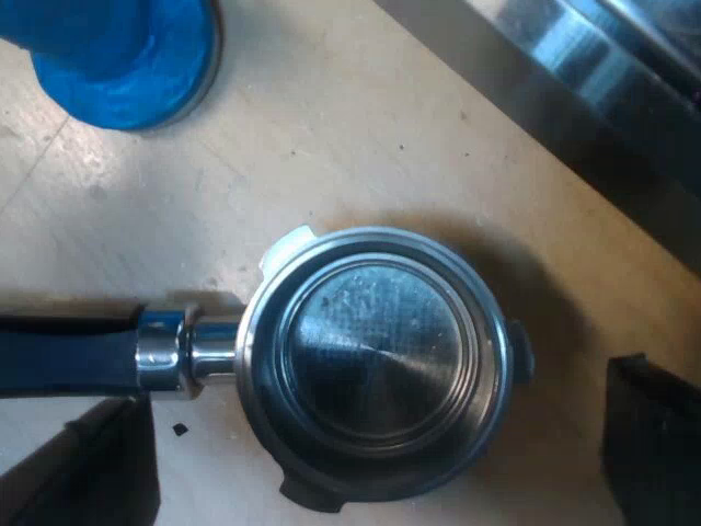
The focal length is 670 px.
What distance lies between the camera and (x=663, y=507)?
86 millimetres

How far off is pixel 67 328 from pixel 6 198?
50 millimetres

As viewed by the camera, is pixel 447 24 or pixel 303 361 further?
pixel 303 361

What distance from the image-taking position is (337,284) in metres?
0.16

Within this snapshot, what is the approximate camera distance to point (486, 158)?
17.8 cm

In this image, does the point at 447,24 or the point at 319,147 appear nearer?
the point at 447,24

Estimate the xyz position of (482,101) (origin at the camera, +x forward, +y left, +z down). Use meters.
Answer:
(0.177, -0.032, -0.046)

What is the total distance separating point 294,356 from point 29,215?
94 mm

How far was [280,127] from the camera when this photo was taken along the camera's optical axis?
184 millimetres

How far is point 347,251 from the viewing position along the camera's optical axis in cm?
15.3

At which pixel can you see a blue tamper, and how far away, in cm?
(121,55), 16.1 cm

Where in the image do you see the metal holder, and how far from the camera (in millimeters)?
(372, 367), 163 millimeters

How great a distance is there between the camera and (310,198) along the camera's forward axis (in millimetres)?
185

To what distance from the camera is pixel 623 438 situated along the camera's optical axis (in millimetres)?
95

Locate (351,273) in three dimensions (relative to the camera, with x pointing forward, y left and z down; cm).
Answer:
(16.0, 0.2, 0.0)

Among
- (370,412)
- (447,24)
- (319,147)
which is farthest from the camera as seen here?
(319,147)

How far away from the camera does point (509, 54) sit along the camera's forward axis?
125mm

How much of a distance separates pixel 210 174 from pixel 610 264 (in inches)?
4.36

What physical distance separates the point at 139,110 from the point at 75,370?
69 millimetres
